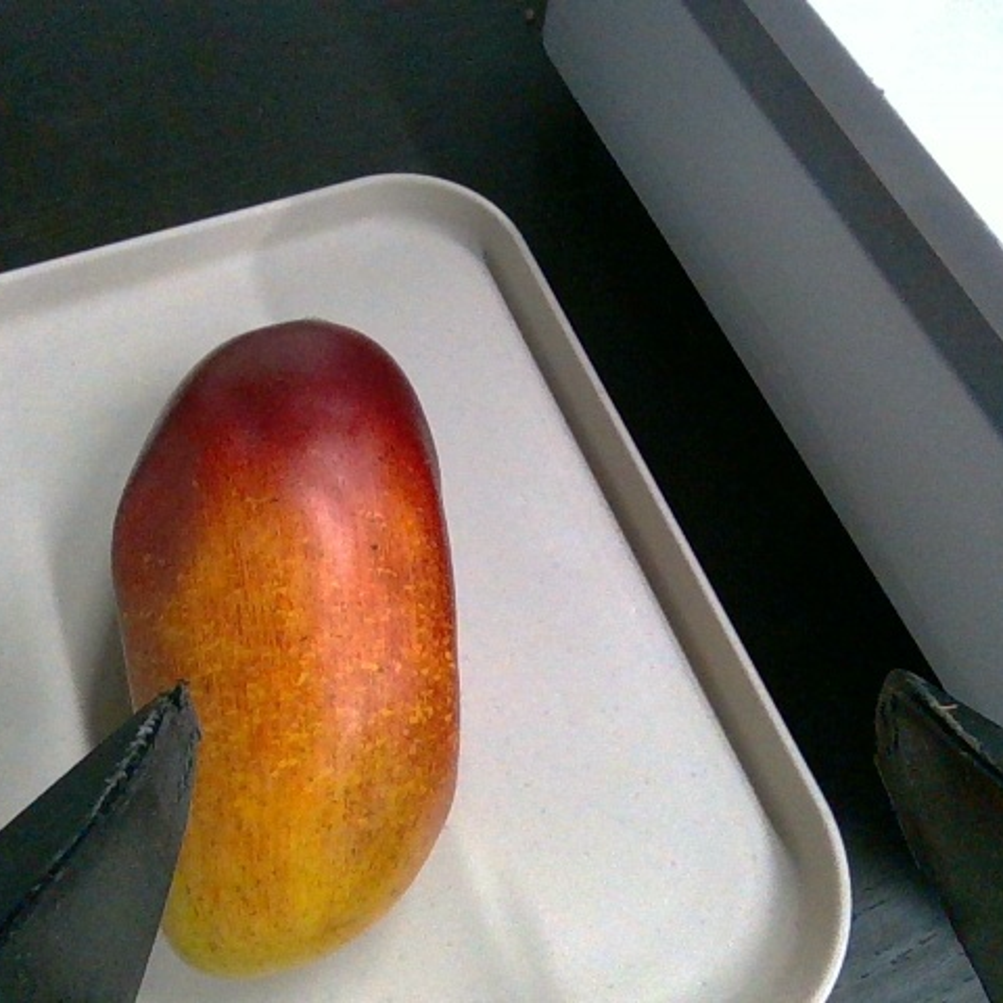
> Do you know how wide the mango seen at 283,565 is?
Maybe 5.5 centimeters.
